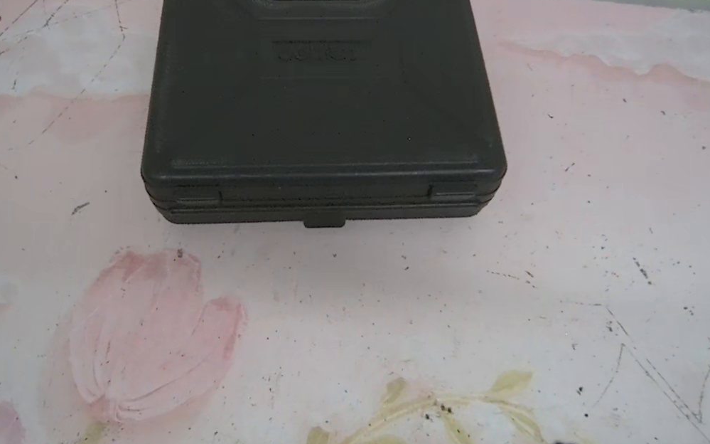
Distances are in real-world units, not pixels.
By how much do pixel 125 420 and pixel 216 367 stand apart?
0.059m

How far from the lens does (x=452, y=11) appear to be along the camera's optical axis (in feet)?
1.154

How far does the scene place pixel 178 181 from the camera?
283 mm

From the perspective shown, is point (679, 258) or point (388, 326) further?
point (679, 258)

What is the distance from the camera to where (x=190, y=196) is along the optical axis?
0.287 meters

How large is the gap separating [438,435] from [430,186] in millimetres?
142

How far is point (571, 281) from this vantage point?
0.346m

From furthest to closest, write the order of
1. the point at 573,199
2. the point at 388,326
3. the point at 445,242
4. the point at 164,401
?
the point at 573,199 > the point at 445,242 > the point at 388,326 > the point at 164,401

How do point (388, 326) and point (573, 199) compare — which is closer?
point (388, 326)

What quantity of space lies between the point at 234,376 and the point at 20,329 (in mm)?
142

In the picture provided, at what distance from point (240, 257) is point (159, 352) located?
0.077 metres

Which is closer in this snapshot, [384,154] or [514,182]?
[384,154]

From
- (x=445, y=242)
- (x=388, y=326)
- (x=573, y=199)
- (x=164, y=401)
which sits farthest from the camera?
(x=573, y=199)

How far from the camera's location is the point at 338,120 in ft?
1.006

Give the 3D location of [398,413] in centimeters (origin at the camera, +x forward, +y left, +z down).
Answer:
(30.0, -2.5, 10.9)

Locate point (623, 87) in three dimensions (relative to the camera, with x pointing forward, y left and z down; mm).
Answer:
(424, -226, -108)

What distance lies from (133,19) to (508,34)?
1.103ft

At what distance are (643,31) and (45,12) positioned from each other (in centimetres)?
54.1

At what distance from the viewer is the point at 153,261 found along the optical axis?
0.323 meters

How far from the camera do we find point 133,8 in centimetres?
41.3

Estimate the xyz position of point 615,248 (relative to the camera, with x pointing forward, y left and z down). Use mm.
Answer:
(360, -185, 17)

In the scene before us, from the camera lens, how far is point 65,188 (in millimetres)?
338

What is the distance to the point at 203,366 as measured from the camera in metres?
0.298
